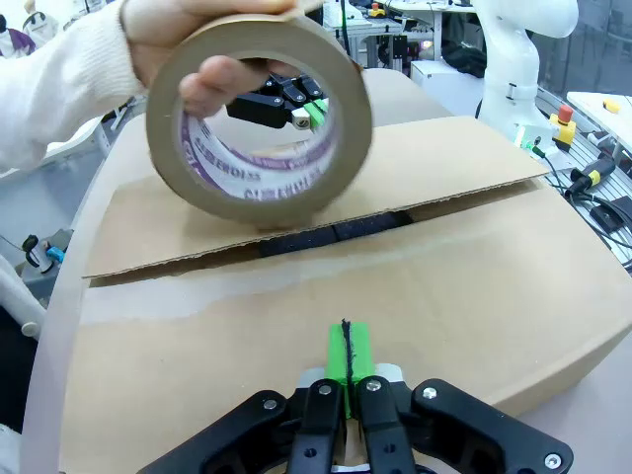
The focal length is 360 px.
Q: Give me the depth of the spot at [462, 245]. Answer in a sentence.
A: The z-distance from the camera to the spot at [462, 245] is 19.5cm.
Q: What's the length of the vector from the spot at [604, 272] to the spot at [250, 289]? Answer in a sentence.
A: The spot at [604, 272] and the spot at [250, 289] are 21.2cm apart.
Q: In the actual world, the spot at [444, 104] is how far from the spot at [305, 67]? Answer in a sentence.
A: The distance separating the spot at [444, 104] and the spot at [305, 67] is roughly 199.0cm.
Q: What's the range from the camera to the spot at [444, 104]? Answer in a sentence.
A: The spot at [444, 104] has a depth from the camera of 184.6cm.
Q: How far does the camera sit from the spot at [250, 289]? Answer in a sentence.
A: The distance between the lens and the spot at [250, 289] is 18.5cm.
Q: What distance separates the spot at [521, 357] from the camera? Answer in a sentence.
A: The distance from the camera to the spot at [521, 357] is 14.3cm.
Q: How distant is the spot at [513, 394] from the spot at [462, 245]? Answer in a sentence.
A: From the spot at [462, 245] to the spot at [513, 394] it is 9.1cm.
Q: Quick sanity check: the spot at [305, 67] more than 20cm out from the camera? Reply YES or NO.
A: NO
